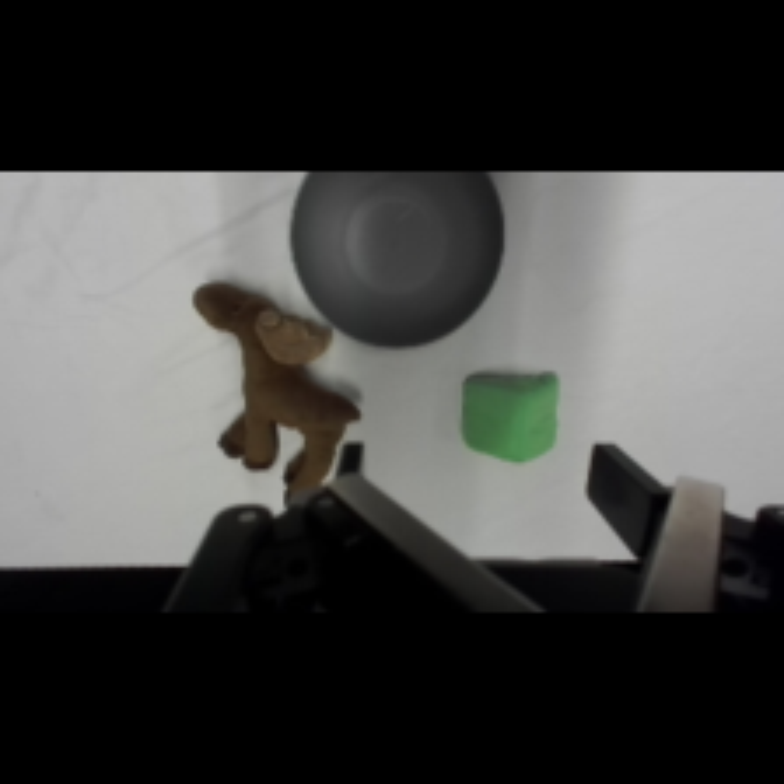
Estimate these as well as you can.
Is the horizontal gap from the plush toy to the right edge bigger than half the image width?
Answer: yes
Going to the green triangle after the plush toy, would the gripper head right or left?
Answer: right
